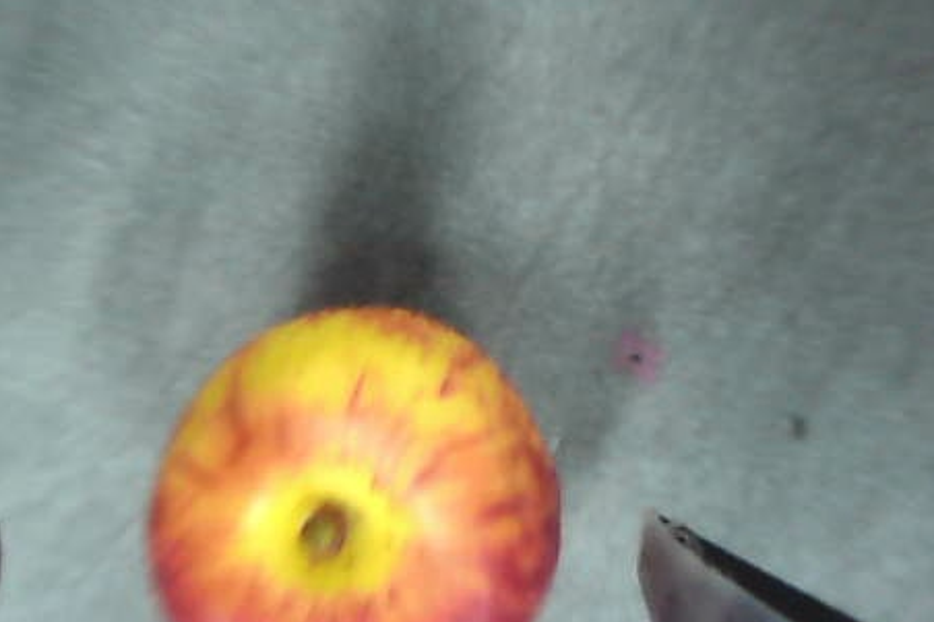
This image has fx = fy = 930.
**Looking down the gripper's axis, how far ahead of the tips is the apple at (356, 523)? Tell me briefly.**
Around 12 millimetres to go.

